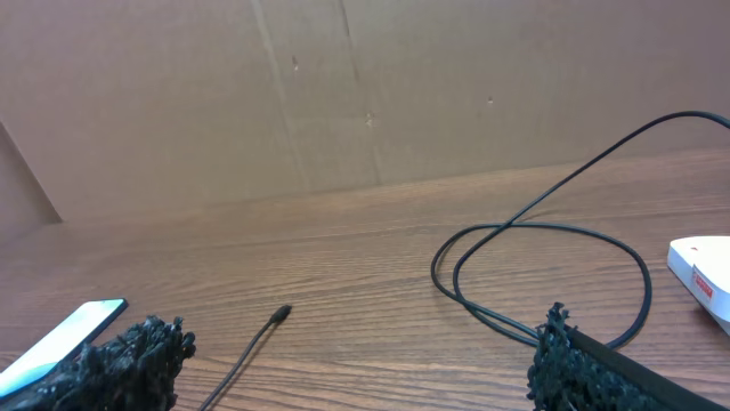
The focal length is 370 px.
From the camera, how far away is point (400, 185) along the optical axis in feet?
2.088

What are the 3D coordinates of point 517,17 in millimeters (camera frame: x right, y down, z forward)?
(212, -254, 502)

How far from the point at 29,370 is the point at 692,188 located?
78.4cm

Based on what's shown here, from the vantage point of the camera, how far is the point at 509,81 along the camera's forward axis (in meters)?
0.540

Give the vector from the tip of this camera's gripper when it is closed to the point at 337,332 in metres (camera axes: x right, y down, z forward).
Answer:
(-0.024, 0.091, 0.265)

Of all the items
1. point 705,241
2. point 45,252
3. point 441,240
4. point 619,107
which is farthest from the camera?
point 45,252

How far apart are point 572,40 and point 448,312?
0.410 m

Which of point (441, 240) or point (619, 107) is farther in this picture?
point (619, 107)

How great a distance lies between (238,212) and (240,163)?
0.312 feet

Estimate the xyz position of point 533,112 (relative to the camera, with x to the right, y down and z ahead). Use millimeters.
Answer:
(256, -136, 550)

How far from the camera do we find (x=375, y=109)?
0.605 metres

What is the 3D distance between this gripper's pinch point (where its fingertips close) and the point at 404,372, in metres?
0.235

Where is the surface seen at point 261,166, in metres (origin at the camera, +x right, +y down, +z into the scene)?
(-0.190, -0.072, 0.705)

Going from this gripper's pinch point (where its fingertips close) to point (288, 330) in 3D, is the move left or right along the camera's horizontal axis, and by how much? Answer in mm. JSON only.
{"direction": "left", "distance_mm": 76}

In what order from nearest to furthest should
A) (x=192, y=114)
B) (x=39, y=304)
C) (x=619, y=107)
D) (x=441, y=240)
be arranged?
1. (x=441, y=240)
2. (x=619, y=107)
3. (x=39, y=304)
4. (x=192, y=114)

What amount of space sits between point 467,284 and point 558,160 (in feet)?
1.034

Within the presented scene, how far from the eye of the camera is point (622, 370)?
67mm

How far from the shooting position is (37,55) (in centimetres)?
71.6

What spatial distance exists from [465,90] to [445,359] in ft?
1.323

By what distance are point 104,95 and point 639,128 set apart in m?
0.929

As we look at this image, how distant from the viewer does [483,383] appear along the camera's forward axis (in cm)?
27.7

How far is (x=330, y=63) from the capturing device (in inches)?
23.21

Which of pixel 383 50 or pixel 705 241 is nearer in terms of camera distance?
pixel 705 241

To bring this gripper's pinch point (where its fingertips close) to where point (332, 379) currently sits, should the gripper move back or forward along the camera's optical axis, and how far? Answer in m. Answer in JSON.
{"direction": "forward", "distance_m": 0.217}

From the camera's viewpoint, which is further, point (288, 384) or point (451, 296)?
point (451, 296)

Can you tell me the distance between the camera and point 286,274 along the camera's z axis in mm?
472

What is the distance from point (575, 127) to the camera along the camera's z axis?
0.545m
